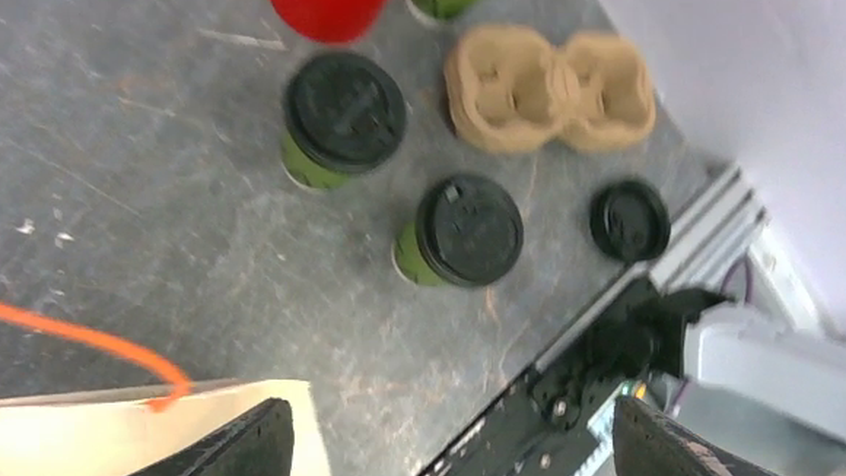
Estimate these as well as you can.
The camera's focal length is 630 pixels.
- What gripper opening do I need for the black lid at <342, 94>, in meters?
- 0.084 meters
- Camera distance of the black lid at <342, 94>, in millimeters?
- 447 millimeters
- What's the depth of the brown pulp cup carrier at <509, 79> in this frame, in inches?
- 23.9 inches
